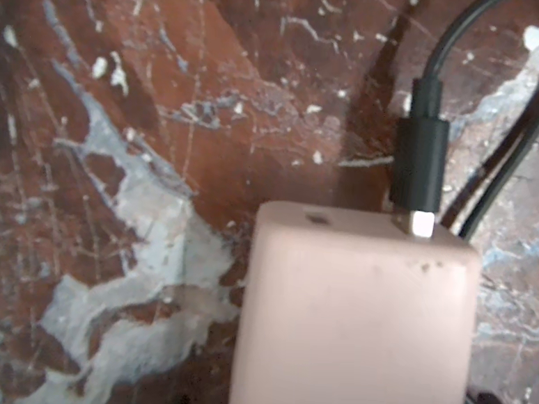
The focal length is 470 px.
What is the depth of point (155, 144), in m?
0.094
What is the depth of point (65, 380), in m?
0.096
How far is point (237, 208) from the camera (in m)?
0.098
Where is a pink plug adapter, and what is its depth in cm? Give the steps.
Location: (357, 319)
Edge pixels: (236, 350), (466, 377)
Span in the image = √((466 - 236)² + (377 - 350)²) = 232 px
Physical span ≈ 4.1 cm
Distance = focal length × physical span / span in the image = 470 × 4.1 / 232 = 8.3 cm
